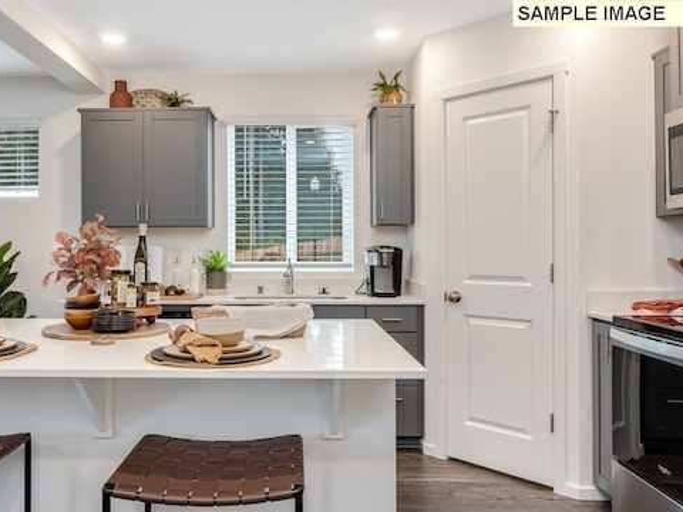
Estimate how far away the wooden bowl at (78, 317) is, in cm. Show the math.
Edges: (64, 310), (97, 311)
True size ≈ 12.7 cm
Size in pixels = sqrt((97 - 64)^2 + (311 - 310)^2) = 33 px
Focal length ≈ 530 px
Depth = focal length * true size / size in pixels = 530 * 12.7 / 33 = 204.0 cm
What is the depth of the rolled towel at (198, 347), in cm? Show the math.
Edges: (169, 332), (219, 359)
True size ≈ 16.7 cm
Size in pixels = sqrt((219 - 169)^2 + (359 - 332)^2) = 57 px
Depth = focal length * true size / size in pixels = 530 * 16.7 / 57 = 155.3 cm
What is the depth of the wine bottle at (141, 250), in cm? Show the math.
Edges: (140, 222), (140, 285)
True size ≈ 28.5 cm
Size in pixels = 285 - 222 = 63 px
Depth = focal length * true size / size in pixels = 530 * 28.5 / 63 = 239.8 cm
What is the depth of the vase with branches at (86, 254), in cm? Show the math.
Edges: (96, 214), (95, 292)
True size ≈ 30.1 cm
Size in pixels = sqrt((96 - 95)^2 + (292 - 214)^2) = 78 px
Depth = focal length * true size / size in pixels = 530 * 30.1 / 78 = 204.5 cm
